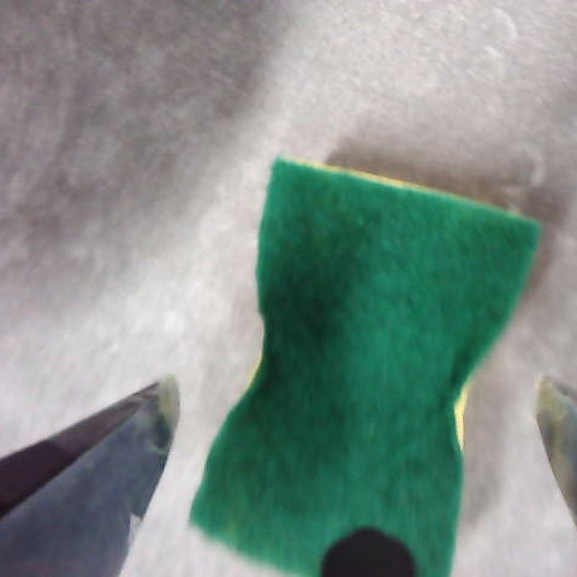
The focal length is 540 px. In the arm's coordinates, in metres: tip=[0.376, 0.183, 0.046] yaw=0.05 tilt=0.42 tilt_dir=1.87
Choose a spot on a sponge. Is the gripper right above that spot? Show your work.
Sponge: pixel (391, 279)
Spot straight below the gripper: (358, 391)
Gap right in the image: about 0.007 m
Gap up in the image: about 0.028 m
Image right, in the arm's axes = (cos(yaw), sin(yaw)) = (cos(0.05), sin(0.05)) = (0.999, 0.050)
Image up, in the arm's axes = (-sin(yaw), cos(yaw)) = (-0.050, 0.999)
Move = gap right * image right + gap up * image up = 0.007 * (0.999, 0.050) + 0.028 * (-0.050, 0.999) = (0.006, 0.028) m
New position = tip + move = (0.376, 0.183) + (0.006, 0.028) = (0.382, 0.211) m
Distance to move = sqrt(0.006^2 + 0.028^2) = 0.029 m
Lined up (within 0.02 m)? 0.029 >= 0.02, so no
